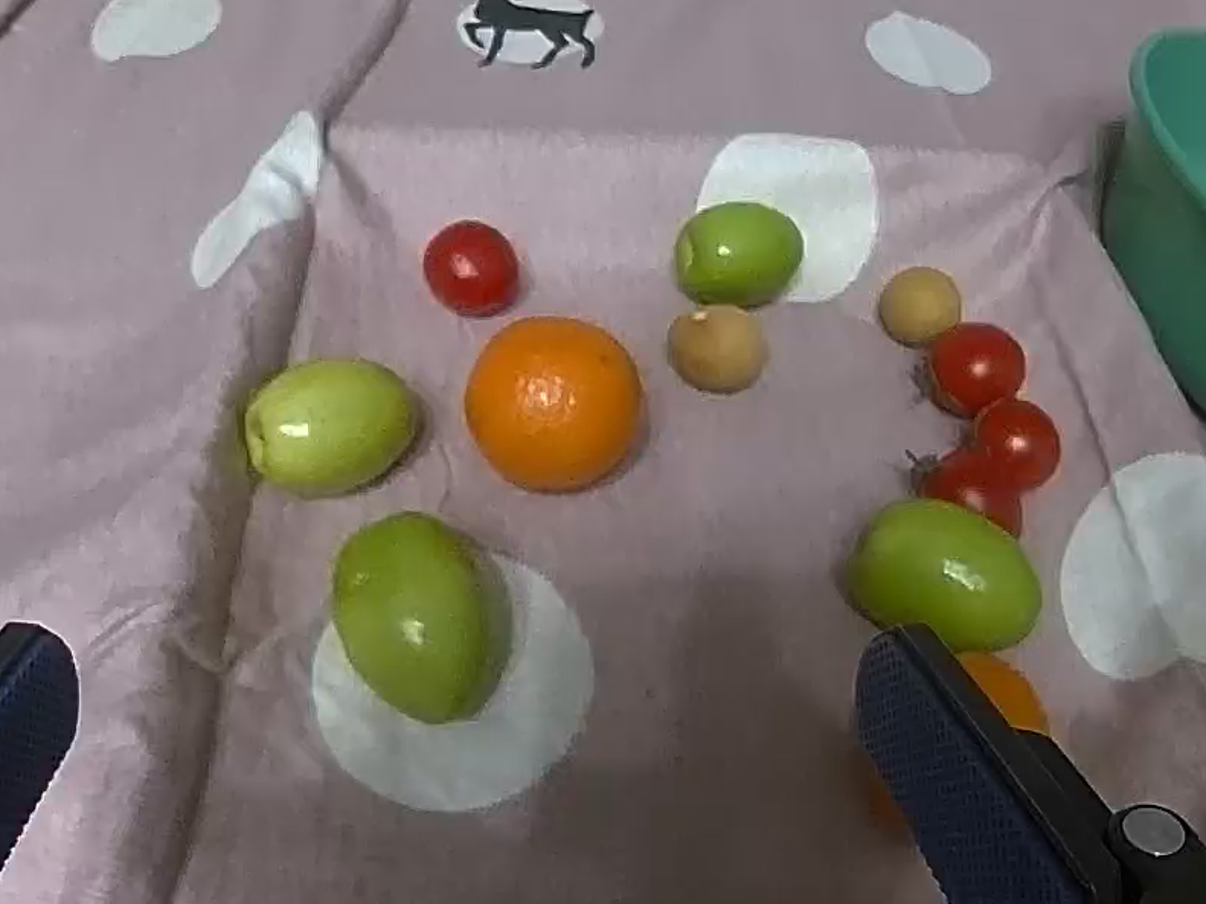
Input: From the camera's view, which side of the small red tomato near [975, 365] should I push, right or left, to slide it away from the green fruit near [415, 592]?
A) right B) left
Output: B)
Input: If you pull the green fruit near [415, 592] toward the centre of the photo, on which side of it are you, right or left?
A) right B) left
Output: A)
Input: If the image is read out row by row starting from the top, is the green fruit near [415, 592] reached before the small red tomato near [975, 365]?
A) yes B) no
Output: B)
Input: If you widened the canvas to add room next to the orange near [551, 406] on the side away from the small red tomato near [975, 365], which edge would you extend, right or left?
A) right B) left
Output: B)
